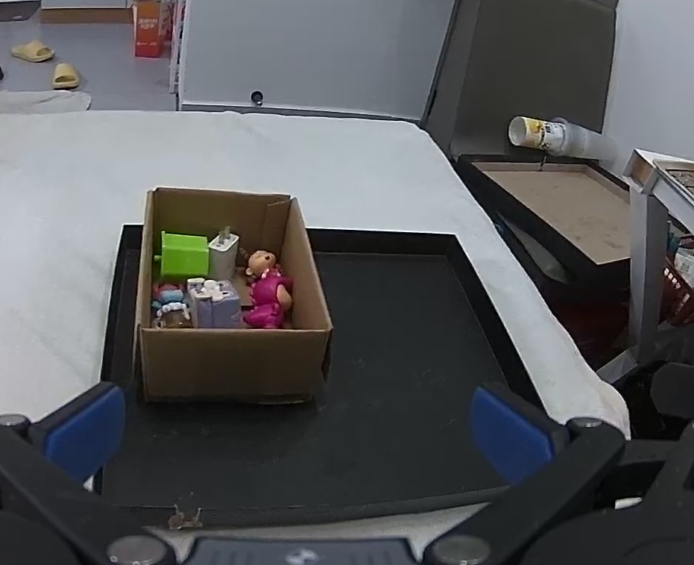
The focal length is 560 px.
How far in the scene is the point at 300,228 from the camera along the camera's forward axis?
0.543m

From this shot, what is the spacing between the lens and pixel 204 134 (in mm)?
861

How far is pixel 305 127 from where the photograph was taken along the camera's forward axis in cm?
94.7

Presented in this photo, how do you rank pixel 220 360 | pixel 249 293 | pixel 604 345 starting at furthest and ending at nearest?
1. pixel 604 345
2. pixel 249 293
3. pixel 220 360

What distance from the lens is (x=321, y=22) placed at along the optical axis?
68.84 inches

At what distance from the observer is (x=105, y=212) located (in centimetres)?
65.7

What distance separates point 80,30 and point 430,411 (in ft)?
8.755

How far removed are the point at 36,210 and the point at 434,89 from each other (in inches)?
65.99

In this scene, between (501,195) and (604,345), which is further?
(604,345)

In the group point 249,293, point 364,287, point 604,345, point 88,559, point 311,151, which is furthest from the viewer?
point 604,345

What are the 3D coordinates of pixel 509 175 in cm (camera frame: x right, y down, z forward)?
(31.2, -20.1, 102.3)

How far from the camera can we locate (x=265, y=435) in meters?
0.465

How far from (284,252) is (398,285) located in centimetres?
15.0

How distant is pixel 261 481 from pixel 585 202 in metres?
0.859

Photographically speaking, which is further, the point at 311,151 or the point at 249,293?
the point at 311,151

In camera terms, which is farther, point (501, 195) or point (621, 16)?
point (621, 16)

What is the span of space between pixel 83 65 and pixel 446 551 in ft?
8.084

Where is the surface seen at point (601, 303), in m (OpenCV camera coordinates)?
(0.461, 0.041, 0.939)

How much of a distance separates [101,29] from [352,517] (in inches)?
107.10

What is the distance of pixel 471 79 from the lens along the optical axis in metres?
1.054

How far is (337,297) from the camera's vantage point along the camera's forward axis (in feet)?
2.051

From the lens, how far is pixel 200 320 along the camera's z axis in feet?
1.649

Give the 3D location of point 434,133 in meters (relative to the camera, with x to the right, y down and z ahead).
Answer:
(0.334, -0.555, 2.041)
